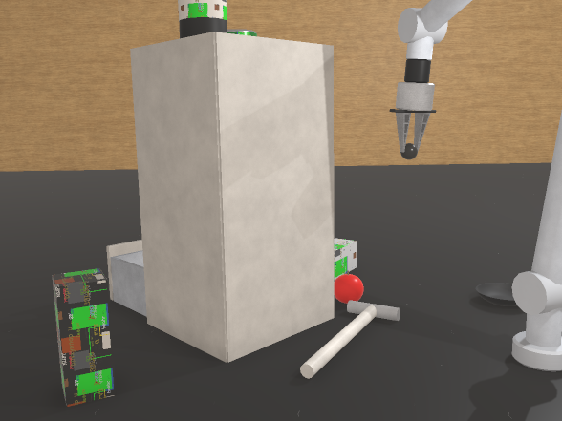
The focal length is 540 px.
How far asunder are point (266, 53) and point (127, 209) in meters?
1.790

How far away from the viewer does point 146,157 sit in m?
1.044

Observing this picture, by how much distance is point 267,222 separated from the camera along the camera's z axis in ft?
3.200

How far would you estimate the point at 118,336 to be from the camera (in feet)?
3.500

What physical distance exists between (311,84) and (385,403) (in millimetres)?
576

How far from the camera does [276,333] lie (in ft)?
3.366

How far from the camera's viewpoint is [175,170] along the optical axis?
97.9 centimetres

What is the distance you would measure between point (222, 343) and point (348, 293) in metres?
0.361

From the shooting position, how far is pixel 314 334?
1.061m

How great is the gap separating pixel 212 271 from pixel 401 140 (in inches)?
21.51

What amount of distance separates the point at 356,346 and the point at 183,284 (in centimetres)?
34.6

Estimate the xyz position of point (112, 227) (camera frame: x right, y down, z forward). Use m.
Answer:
(-0.672, 0.068, 2.133)

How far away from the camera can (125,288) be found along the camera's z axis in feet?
3.955

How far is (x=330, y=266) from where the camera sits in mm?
1118

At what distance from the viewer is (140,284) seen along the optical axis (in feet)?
3.782

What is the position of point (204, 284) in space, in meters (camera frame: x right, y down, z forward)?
(-0.138, 0.132, 0.963)

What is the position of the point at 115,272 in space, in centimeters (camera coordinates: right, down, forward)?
(-38.1, 14.3, 123.2)
